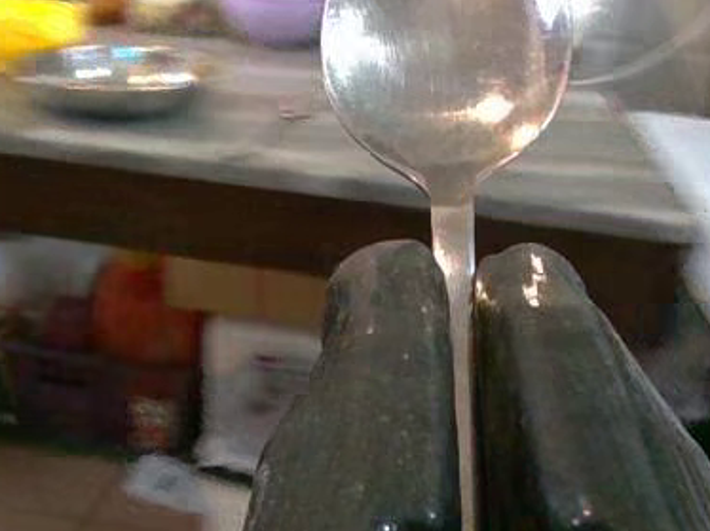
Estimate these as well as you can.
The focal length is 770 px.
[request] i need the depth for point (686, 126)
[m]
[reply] ~0.747 m.
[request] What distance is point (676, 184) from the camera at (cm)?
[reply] ~56.9 cm.
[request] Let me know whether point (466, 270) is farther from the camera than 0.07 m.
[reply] Yes.
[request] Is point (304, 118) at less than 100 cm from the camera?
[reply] Yes.
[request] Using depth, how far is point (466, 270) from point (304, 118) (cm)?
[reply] ~54.5 cm.
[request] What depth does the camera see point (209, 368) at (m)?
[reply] ~1.147 m.
